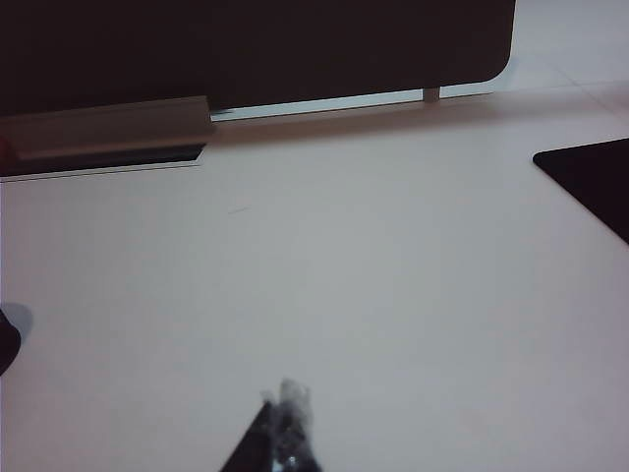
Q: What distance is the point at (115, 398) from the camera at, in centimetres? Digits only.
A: 28.3
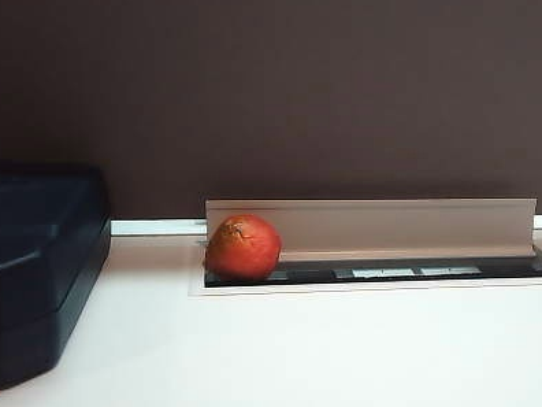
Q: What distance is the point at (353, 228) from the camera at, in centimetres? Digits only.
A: 67.1
